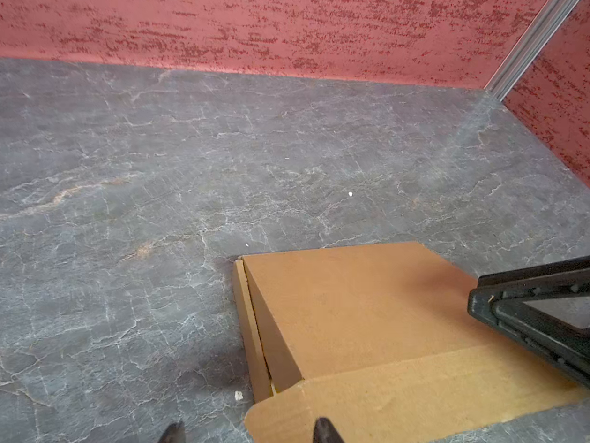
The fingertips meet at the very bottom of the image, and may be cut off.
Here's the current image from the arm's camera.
The cardboard near [369, 349] lies roughly 12.2 centimetres from the fingertips.
